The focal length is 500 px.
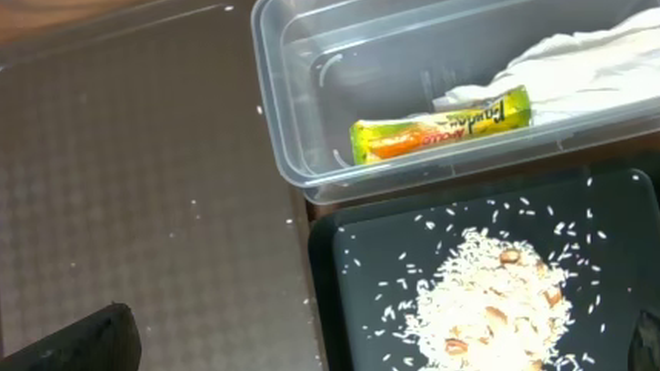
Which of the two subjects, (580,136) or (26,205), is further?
(26,205)

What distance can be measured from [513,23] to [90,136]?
37.2cm

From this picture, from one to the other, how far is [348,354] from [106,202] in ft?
0.795

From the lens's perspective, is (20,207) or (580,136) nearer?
(580,136)

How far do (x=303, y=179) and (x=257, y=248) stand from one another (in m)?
0.116

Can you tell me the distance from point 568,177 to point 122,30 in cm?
40.1

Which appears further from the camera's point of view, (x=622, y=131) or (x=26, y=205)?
(x=26, y=205)

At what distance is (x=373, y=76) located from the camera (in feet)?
1.326

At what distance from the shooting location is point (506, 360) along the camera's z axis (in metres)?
0.356

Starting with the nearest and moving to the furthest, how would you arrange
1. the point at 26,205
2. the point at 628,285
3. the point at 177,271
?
1. the point at 628,285
2. the point at 177,271
3. the point at 26,205

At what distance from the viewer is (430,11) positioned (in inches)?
15.05

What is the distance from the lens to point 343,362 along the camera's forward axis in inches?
15.09

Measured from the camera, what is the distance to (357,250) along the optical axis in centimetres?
39.2

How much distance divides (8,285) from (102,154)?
0.454 ft

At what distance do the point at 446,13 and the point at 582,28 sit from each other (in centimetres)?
10.5

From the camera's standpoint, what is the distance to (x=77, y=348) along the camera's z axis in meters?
0.082

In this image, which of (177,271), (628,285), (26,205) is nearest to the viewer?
(628,285)

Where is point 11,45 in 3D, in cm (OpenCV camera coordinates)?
(-29.2, -13.0, 48.2)

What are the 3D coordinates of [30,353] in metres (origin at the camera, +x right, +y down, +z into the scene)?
(-0.043, 0.024, 0.077)

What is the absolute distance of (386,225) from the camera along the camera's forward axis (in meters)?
0.389

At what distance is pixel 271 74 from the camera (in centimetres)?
33.2

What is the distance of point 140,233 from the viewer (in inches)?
17.17

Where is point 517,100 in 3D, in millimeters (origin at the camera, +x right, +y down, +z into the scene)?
(134, -60, 344)
